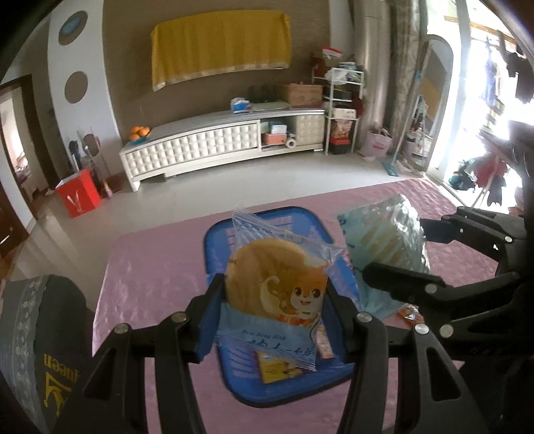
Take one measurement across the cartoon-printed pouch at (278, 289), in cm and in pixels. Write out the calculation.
True size ≈ 5.1 cm
Endpoints: (225, 277), (323, 300)
Size in the image = sqrt((323 - 225)^2 + (300 - 277)^2) = 101 px
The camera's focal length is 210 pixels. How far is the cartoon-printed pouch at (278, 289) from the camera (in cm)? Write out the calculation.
Depth = focal length * true size / size in the image = 210 * 5.1 / 101 = 10.6 cm
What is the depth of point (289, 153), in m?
1.715
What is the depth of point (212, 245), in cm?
28.3
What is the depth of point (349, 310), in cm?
8.0
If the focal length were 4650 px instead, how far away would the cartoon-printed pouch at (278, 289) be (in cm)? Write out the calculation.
Depth = focal length * true size / size in the image = 4650 * 5.1 / 101 = 234.8 cm
